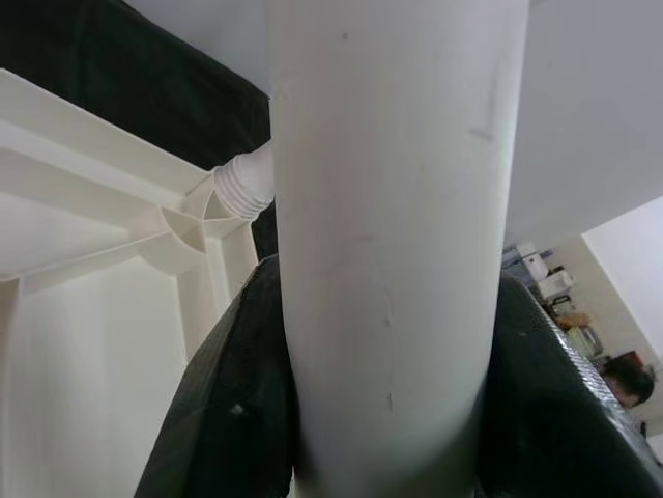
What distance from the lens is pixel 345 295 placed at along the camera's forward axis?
55 millimetres

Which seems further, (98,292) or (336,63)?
(98,292)

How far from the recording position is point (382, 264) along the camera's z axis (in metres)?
0.053

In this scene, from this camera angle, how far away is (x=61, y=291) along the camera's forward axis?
24.4cm

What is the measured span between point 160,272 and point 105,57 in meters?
0.233

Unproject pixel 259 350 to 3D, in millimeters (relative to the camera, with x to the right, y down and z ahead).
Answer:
(-11, 15, 61)

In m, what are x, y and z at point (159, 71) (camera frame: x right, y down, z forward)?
(-0.188, -0.190, 0.447)

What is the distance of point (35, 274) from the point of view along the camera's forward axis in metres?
0.229

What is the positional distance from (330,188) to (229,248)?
32.7 cm

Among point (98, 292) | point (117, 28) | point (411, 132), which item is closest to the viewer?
point (411, 132)

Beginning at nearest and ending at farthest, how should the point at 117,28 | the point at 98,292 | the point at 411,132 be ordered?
1. the point at 411,132
2. the point at 98,292
3. the point at 117,28

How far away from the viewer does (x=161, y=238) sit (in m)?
0.312

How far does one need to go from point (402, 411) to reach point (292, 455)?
0.065 ft

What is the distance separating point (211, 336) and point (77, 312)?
0.738 feet

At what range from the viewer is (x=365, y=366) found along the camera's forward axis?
0.055 metres

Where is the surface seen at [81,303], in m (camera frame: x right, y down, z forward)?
(-0.153, 0.033, 0.251)

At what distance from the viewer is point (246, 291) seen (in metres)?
0.072

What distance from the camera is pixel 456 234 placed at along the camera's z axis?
5.5 cm

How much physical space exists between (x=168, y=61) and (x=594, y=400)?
0.509m

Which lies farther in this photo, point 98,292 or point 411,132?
point 98,292

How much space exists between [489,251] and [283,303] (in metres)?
0.031

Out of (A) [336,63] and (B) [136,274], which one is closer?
(A) [336,63]

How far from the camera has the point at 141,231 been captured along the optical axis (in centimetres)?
31.4
